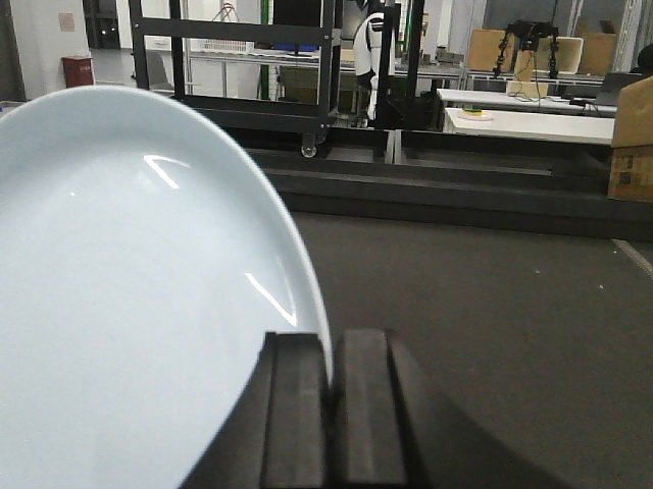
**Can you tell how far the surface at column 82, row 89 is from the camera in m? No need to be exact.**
0.16 m

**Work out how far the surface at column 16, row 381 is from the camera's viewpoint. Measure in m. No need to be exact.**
0.16 m

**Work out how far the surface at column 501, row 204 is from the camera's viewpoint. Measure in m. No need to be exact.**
1.01 m

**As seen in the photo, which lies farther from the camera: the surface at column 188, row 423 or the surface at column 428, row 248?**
The surface at column 428, row 248

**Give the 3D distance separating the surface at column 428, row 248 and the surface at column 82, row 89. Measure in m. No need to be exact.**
0.82 m

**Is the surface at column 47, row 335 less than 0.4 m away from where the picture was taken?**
Yes

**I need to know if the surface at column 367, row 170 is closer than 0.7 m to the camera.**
No

